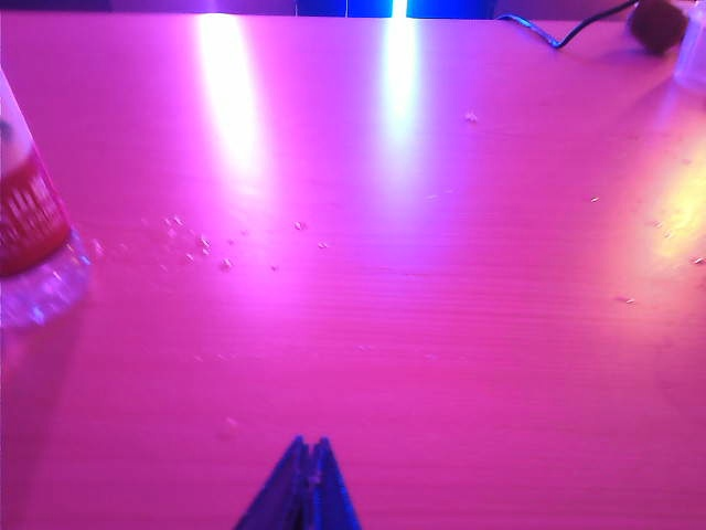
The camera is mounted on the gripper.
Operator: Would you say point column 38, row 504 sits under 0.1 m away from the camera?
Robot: nope
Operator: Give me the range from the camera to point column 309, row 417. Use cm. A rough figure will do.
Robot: 23 cm.
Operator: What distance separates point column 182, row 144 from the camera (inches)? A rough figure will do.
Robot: Maybe 18 in.
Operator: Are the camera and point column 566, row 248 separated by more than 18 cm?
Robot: yep
